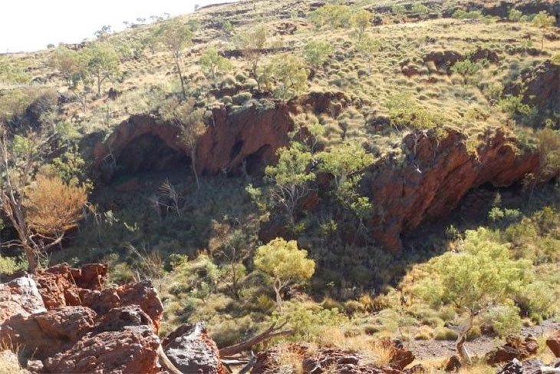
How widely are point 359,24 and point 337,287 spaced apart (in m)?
36.1

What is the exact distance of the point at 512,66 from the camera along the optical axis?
39219 mm

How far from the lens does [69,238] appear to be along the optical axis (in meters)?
30.6

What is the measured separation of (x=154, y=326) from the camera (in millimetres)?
8234

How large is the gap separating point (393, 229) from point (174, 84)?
1009 inches

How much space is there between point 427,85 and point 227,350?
33.4 meters

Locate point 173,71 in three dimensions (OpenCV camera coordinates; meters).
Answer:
(-12.09, -13.18, 50.66)

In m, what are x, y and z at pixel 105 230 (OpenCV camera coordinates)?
(-11.95, 2.99, 30.48)

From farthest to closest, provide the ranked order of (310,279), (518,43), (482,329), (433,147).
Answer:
(518,43) → (433,147) → (310,279) → (482,329)

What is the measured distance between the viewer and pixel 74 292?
31.4 ft

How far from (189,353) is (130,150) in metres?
30.9

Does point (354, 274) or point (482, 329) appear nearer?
point (482, 329)

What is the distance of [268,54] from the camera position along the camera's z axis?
48562mm

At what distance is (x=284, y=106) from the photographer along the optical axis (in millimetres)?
32969

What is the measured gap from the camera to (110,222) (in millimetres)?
30609

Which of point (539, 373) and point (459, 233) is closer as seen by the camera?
point (539, 373)

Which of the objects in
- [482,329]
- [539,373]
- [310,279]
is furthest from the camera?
[310,279]

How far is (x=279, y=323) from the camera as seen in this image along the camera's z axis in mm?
19094

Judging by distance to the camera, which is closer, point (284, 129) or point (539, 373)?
point (539, 373)

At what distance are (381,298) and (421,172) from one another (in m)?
8.60

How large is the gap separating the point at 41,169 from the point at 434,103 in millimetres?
29635

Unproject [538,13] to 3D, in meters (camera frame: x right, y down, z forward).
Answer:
(29.12, -19.50, 50.06)

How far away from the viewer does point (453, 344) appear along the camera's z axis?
17.9 meters
